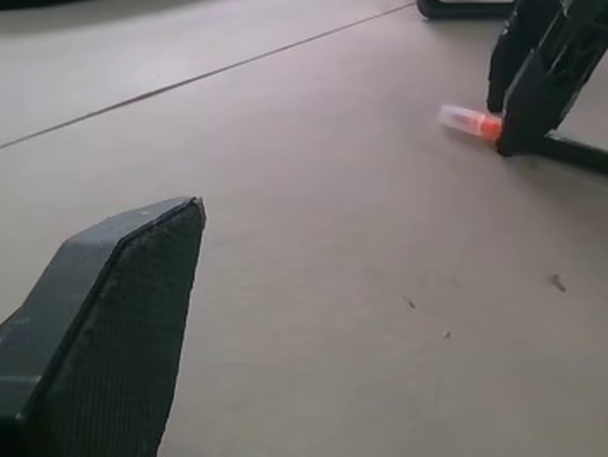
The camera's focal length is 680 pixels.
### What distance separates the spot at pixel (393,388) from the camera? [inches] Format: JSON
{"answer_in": 8.1}

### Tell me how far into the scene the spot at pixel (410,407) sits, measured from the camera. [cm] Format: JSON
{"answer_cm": 20.1}

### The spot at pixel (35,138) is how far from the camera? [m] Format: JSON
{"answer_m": 0.302}

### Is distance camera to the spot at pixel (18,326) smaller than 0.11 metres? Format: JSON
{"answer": true}

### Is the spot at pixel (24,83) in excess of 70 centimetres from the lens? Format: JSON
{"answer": false}

